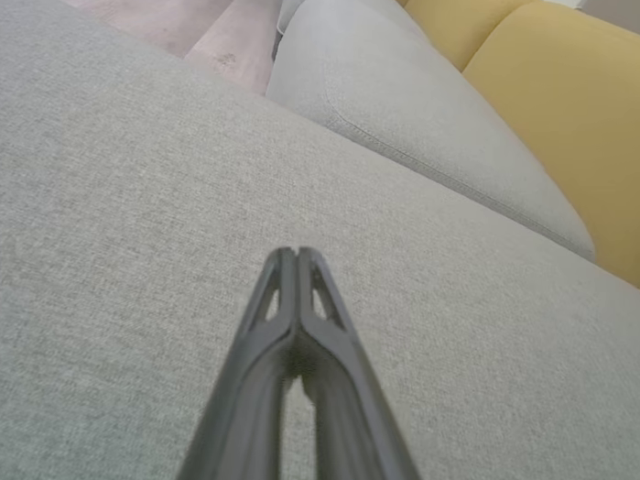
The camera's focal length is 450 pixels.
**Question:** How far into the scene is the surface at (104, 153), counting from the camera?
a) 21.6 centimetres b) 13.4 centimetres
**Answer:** a)

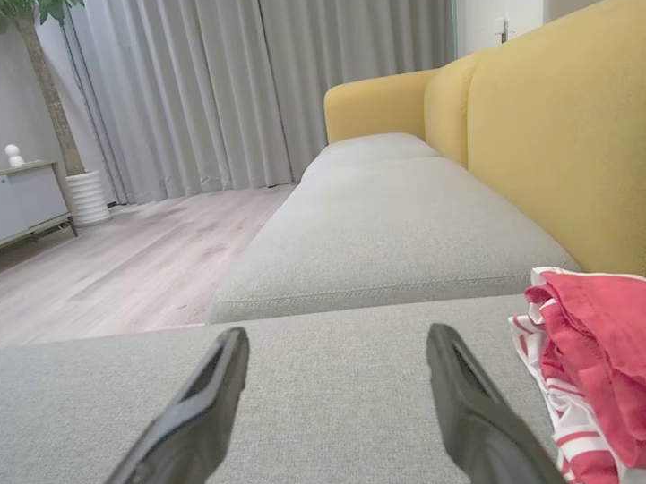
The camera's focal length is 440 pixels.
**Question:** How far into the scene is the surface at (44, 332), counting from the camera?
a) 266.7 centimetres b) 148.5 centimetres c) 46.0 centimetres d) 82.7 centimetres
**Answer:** b)

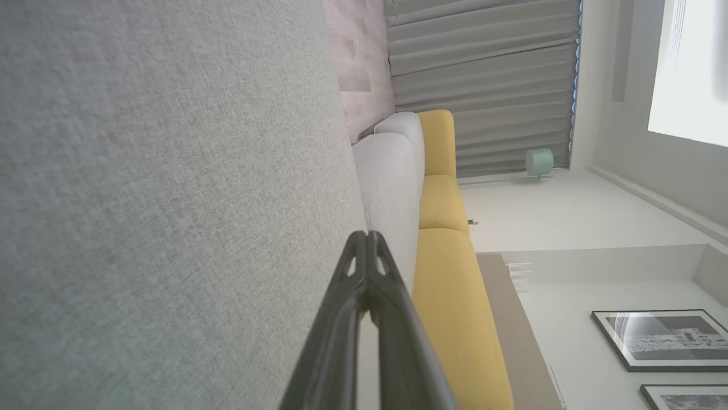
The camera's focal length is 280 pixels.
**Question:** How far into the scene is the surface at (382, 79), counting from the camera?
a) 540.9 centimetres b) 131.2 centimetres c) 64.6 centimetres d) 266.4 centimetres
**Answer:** d)

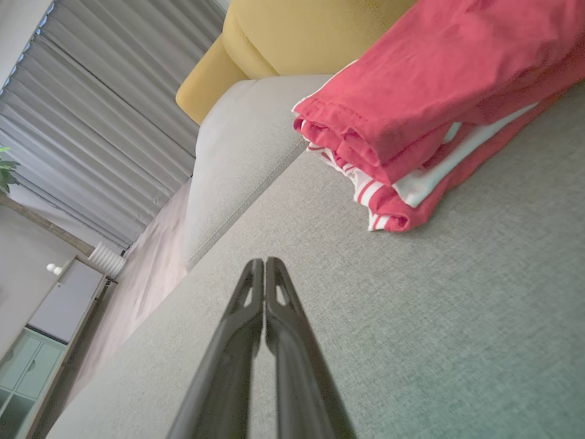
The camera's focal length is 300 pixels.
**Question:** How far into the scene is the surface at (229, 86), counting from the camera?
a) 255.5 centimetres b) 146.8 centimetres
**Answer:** a)

